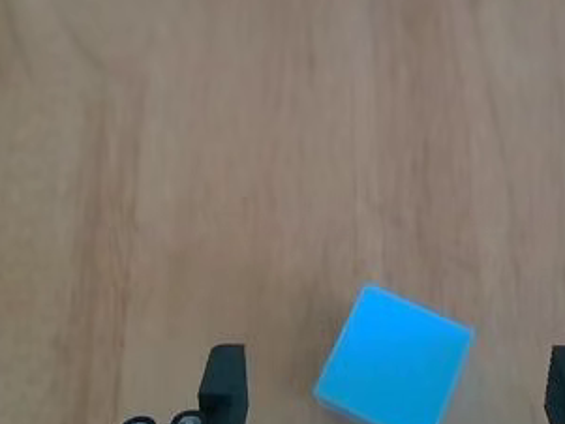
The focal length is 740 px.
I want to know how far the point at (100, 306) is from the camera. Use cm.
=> 22.5 cm
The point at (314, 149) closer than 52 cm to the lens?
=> yes
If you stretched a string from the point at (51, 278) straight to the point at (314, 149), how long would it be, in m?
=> 0.089 m
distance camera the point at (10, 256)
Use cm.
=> 23.4 cm
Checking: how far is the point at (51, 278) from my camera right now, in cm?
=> 23.0 cm
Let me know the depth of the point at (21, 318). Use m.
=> 0.227 m
